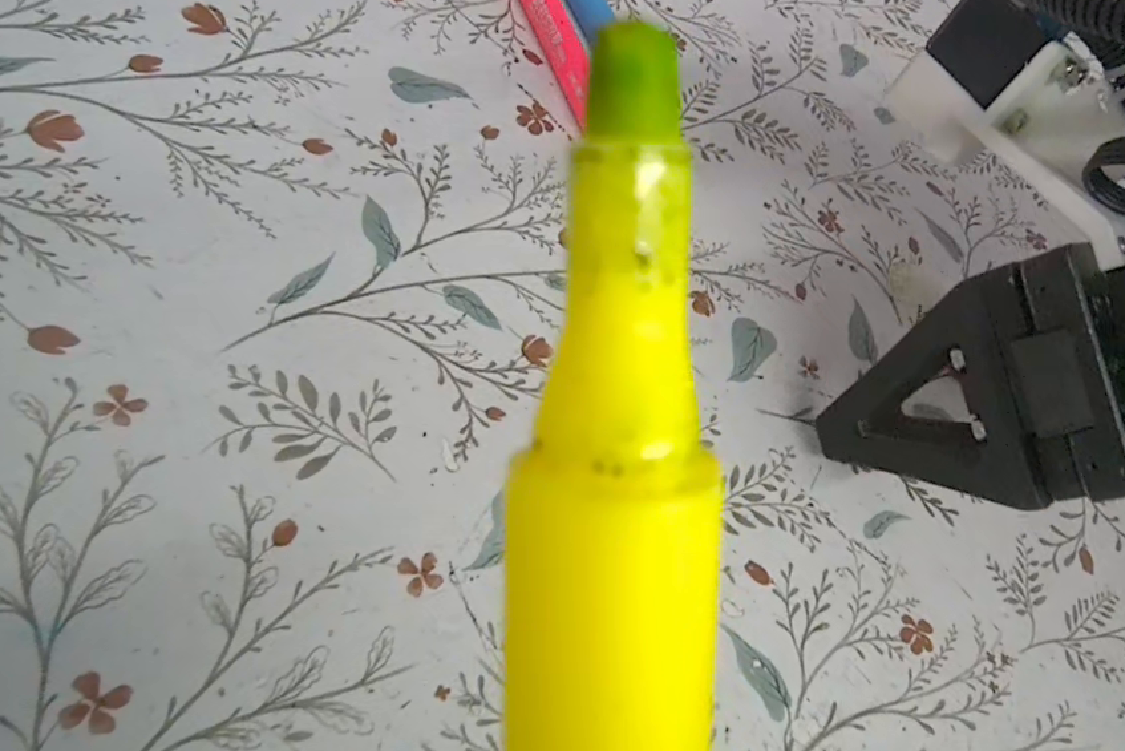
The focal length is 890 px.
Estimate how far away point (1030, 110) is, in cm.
27.3
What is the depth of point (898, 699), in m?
0.293
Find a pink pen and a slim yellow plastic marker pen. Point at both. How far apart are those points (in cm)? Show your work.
Pink pen: pixel (558, 39), depth ≈ 38.4 cm
Slim yellow plastic marker pen: pixel (619, 477), depth ≈ 5.7 cm
Offset in the image plane ≈ 15.1 cm
Depth offset = 38.4 - 5.7 = 32.7 cm
Straight-line distance = sqrt(offset in the image plane^2 + depth offset^2) = sqrt(15.1^2 + 32.7^2) = 36.0 cm
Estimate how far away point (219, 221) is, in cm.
28.8
